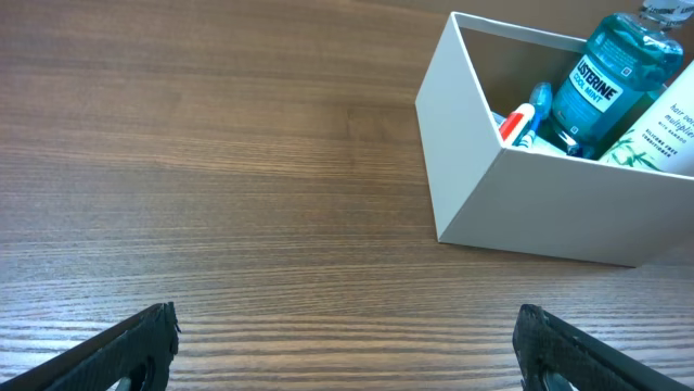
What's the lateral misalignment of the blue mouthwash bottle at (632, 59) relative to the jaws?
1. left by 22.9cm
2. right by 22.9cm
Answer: 2. right by 22.9cm
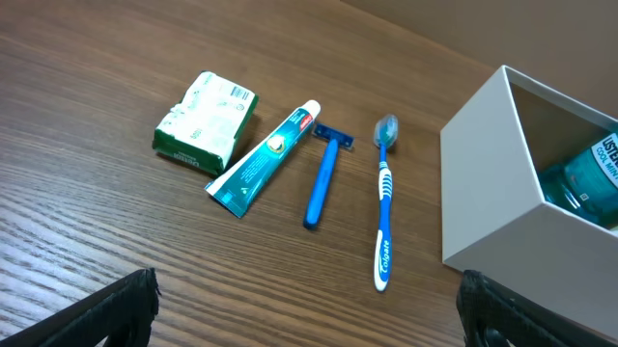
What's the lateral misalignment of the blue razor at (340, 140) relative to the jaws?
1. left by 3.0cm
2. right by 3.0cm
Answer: 2. right by 3.0cm
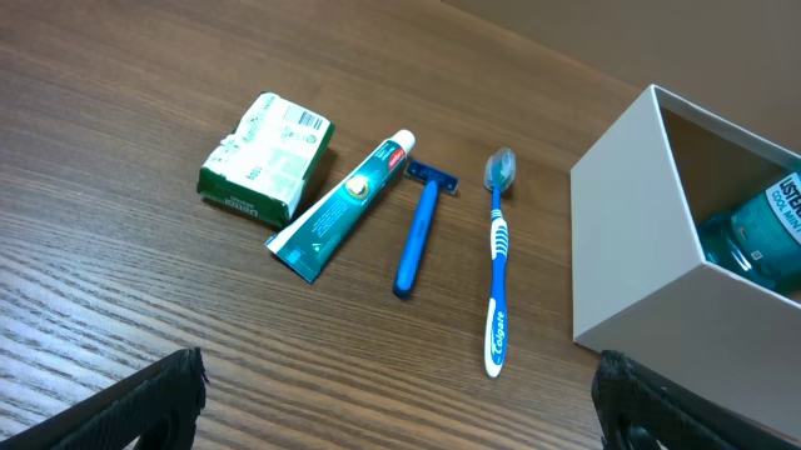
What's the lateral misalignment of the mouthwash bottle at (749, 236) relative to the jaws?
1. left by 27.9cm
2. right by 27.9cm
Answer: 2. right by 27.9cm
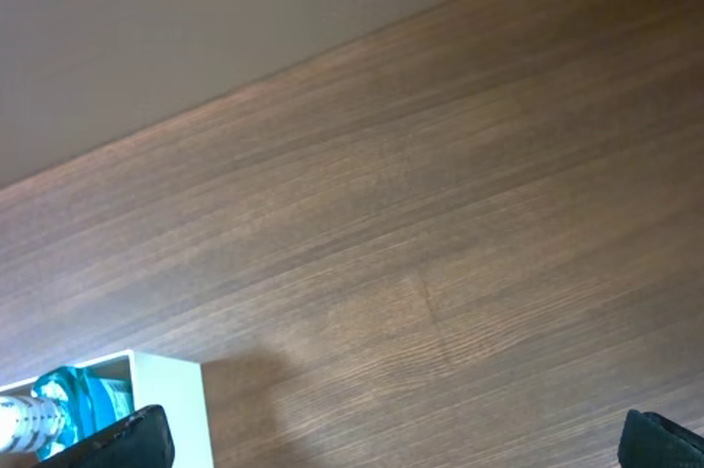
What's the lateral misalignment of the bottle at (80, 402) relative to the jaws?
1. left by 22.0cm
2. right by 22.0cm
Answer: 1. left by 22.0cm
